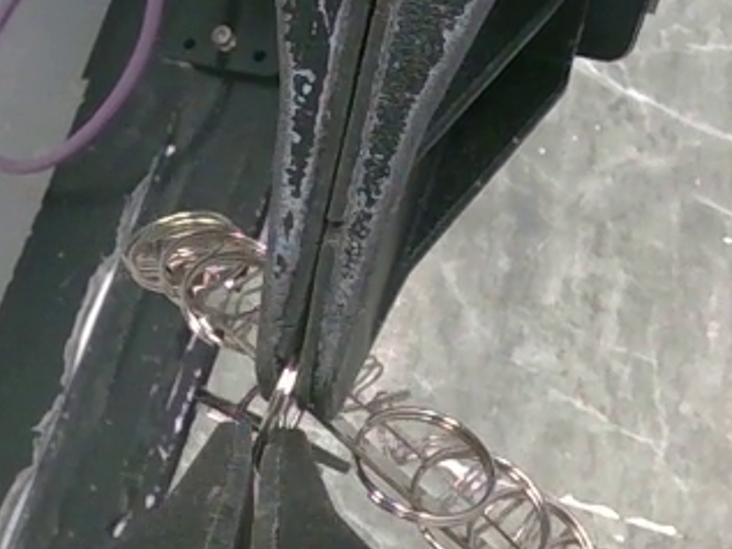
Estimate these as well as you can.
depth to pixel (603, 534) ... 41 cm
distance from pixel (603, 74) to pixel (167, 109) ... 21 cm
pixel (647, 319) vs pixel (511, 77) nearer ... Pixel (511, 77)
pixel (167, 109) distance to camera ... 51 cm
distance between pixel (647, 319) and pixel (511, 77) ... 28 cm
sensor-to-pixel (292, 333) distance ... 14 cm
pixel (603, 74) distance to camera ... 47 cm
